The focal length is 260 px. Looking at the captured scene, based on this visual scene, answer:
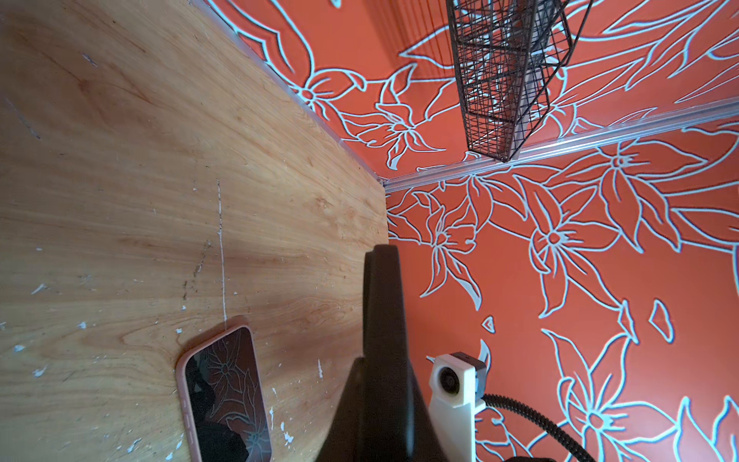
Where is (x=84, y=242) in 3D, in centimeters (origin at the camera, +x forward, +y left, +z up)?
(18.4, 20.7, -1.4)

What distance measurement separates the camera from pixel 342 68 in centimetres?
44.8

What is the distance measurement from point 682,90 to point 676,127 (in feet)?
0.419

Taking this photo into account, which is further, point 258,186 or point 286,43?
point 286,43

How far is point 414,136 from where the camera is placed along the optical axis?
0.659 meters

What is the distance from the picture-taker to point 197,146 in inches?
10.73

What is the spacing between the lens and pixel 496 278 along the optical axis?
2.432 feet

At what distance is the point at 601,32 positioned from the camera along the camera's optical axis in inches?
16.11

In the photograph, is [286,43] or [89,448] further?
[286,43]

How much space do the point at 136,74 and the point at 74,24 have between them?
0.041 metres

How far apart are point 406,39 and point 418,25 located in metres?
0.026

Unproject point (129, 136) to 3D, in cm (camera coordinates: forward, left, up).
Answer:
(21.8, 20.7, 6.7)

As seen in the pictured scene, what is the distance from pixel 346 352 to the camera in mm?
484

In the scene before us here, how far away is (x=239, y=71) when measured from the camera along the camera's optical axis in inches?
13.45

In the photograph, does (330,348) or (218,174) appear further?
(330,348)

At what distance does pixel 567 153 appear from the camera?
728 millimetres

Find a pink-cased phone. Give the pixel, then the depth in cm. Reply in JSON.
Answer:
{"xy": [223, 395], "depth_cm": 24.9}

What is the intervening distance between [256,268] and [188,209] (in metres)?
0.100
